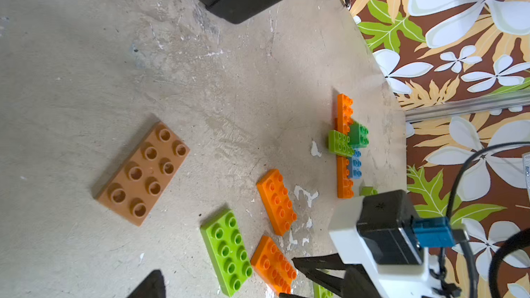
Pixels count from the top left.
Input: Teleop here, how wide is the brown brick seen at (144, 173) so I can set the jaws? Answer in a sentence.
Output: The width across the brown brick seen at (144, 173) works out to 3.1 centimeters.
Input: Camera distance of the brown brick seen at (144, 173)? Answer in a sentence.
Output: The z-distance from the camera to the brown brick seen at (144, 173) is 16.3 centimeters.
